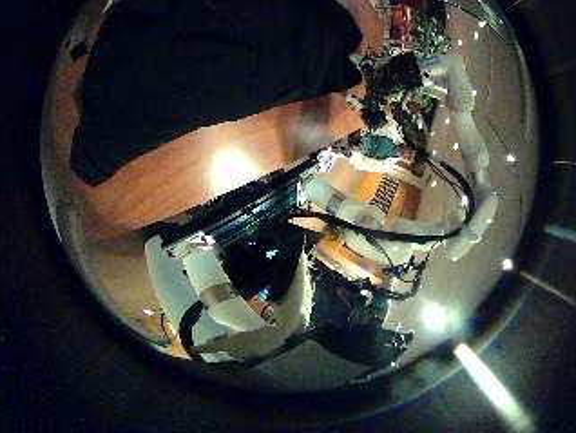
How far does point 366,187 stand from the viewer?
5215mm

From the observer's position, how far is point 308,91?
18.0cm

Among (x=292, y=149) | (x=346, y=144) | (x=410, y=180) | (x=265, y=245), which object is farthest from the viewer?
(x=410, y=180)

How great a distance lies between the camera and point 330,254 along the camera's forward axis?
4785 mm

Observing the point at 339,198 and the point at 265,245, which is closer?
the point at 339,198

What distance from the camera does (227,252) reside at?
0.48 metres

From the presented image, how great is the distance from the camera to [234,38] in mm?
55

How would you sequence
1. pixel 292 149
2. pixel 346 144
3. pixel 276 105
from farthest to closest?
pixel 346 144 → pixel 292 149 → pixel 276 105

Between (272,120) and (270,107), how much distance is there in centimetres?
3.4

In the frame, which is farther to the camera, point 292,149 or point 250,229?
point 250,229

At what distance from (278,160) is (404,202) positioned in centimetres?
665.1

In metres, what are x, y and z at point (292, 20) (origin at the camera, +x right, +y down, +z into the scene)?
(0.006, -0.262, 0.052)

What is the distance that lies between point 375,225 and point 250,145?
0.41 metres

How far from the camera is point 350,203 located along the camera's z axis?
44.9cm

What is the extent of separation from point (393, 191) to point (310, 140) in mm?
6573

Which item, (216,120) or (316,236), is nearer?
(216,120)

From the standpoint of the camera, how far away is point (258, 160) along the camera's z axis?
23.9 centimetres

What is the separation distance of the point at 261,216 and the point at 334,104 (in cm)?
42.1

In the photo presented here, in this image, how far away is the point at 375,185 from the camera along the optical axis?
5.32m

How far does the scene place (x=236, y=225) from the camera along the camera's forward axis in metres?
0.41

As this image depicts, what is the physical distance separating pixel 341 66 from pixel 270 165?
0.33m

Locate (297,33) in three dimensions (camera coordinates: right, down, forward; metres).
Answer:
(0.015, -0.259, 0.075)

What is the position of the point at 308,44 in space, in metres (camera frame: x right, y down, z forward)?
(0.037, -0.269, 0.098)
